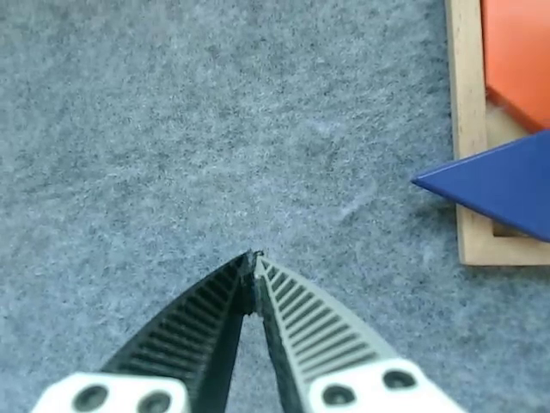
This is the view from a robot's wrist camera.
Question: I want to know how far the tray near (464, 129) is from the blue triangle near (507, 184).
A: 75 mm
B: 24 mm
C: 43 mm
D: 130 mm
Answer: B: 24 mm

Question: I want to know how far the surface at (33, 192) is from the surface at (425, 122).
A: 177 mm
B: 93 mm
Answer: A: 177 mm

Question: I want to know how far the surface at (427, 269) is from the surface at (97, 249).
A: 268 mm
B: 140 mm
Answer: B: 140 mm

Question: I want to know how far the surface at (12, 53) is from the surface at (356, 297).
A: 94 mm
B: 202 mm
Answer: B: 202 mm

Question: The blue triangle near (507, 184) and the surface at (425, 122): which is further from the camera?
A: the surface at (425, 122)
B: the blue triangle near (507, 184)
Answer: A: the surface at (425, 122)

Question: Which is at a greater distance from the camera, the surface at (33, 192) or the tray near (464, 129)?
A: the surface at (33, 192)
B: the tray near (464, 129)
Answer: A: the surface at (33, 192)

